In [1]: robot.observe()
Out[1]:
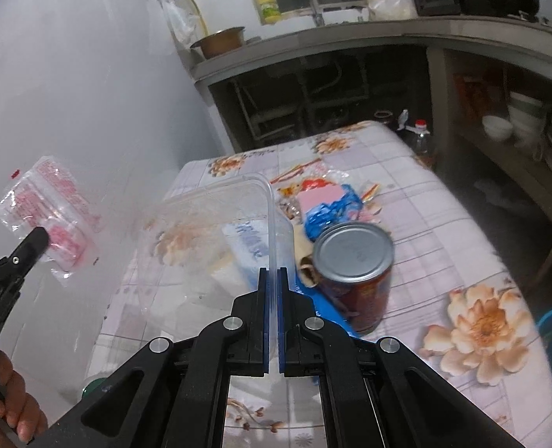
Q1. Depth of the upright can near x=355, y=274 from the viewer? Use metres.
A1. About 0.156 m

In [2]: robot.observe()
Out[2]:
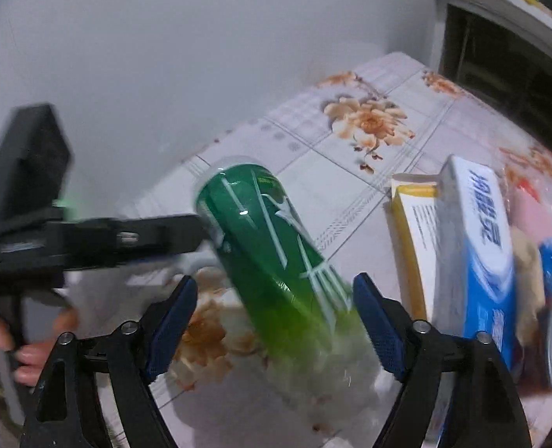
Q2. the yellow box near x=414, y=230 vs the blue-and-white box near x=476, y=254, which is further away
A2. The yellow box

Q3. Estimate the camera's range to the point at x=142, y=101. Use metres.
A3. About 0.208 m

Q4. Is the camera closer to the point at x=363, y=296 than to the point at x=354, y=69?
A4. Yes

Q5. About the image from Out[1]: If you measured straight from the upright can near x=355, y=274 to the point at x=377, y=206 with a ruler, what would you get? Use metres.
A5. About 0.230 m

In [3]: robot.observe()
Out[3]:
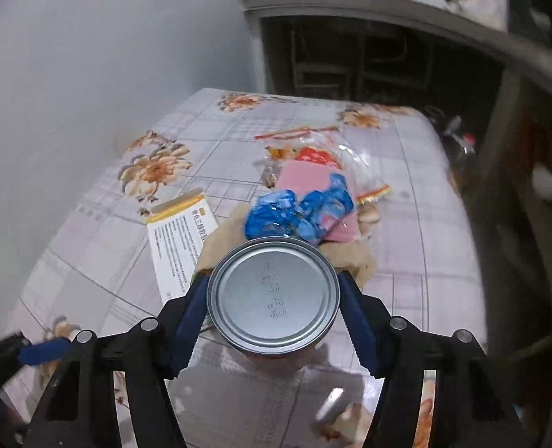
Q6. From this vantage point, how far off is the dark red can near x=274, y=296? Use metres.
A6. About 0.112 m

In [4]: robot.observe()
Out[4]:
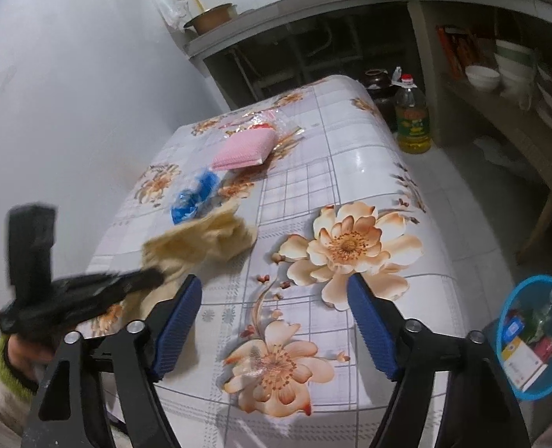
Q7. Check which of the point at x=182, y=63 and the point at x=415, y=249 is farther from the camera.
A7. The point at x=182, y=63

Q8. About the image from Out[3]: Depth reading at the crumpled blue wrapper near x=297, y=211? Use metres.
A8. About 0.183 m

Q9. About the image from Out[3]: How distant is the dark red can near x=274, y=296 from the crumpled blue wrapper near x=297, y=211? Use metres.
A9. About 0.085 m

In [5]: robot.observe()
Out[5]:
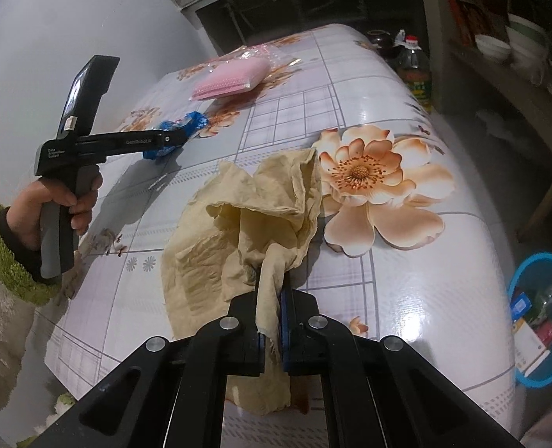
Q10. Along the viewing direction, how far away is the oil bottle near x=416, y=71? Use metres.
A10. About 0.639 m

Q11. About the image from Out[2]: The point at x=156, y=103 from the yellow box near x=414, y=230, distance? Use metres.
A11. About 0.292 m

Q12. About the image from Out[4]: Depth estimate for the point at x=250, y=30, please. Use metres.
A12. About 0.805 m

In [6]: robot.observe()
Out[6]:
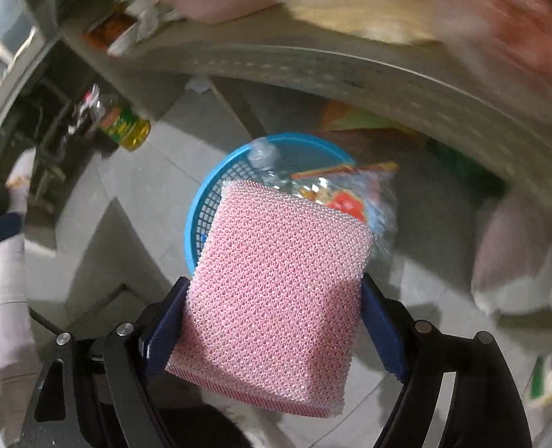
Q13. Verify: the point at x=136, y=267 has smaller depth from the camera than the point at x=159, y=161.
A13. Yes

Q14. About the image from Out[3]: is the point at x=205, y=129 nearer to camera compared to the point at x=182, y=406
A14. No

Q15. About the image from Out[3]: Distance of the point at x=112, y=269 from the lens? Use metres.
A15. About 0.242 m

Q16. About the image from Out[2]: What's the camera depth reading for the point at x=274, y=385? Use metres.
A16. About 0.162 m

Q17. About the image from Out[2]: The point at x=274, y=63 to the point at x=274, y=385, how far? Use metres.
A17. About 0.387 m

